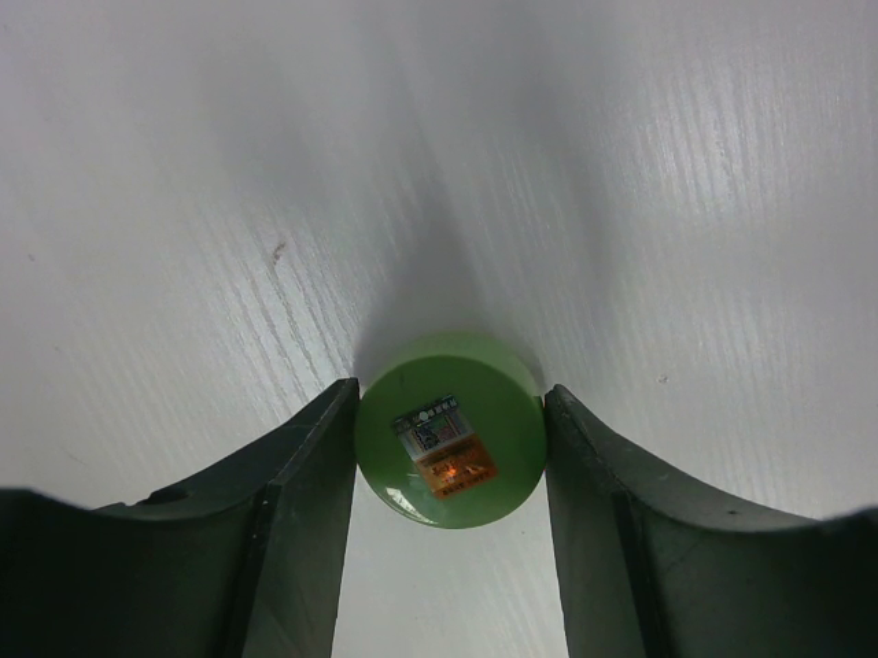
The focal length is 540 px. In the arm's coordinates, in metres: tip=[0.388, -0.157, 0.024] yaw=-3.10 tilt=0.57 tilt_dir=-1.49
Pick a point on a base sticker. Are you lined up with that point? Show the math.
Base sticker: pixel (449, 455)
Spot straight below the gripper: (449, 398)
Gap right in the image ≈ 0.001 m
Gap up in the image ≈ -0.005 m
Image right, in the arm's axes = (cos(yaw), sin(yaw)) = (cos(-3.10), sin(-3.10)) = (-0.999, -0.042)
Image up, in the arm's axes = (-sin(yaw), cos(yaw)) = (0.042, -0.999)
Move = gap right × image right + gap up × image up = 0.001 × (-0.999, -0.042) + (-0.005) × (0.042, -0.999) = (-0.001, 0.005) m
Target = tip + move = (0.388, -0.157) + (-0.001, 0.005) = (0.387, -0.152) m
Distance to move = √((-0.001)² + 0.005²) = 0.005 m
Lined up (within 0.02 m)? 0.005 < 0.02, so yes
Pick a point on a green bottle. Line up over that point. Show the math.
Green bottle: pixel (449, 418)
Spot straight below the gripper: (449, 398)
Gap right in the image ≈ 0.001 m
Gap up in the image ≈ 0.005 m (as if seen from straight overhead; perspective puts the point's pixel below the landing spot)
Image right, in the arm's axes = (cos(yaw), sin(yaw)) = (cos(-3.10), sin(-3.10)) = (-0.999, -0.042)
Image up, in the arm's axes = (-sin(yaw), cos(yaw)) = (0.042, -0.999)
Move = gap right × image right + gap up × image up = 0.001 × (-0.999, -0.042) + 0.005 × (0.042, -0.999) = (-0.001, -0.005) m
Target = tip + move = (0.388, -0.157) + (-0.001, -0.005) = (0.387, -0.162) m
Distance to move = √((-0.001)² + (-0.005)²) = 0.005 m
Lined up before moving (within 0.02 m)? 0.005 < 0.02, so yes
